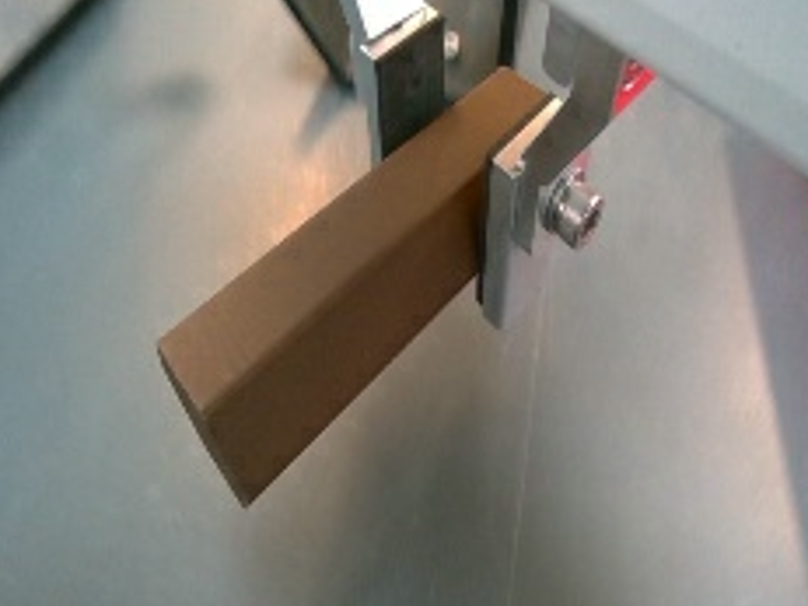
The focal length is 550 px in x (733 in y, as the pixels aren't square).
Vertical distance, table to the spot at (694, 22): 116 mm.
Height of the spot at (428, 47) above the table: 70 mm.
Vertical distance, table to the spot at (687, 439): 0 mm.
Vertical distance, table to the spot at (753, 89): 113 mm.
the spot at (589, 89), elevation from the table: 84 mm.
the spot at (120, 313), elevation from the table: 0 mm.
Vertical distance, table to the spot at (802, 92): 115 mm.
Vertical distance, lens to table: 147 mm.
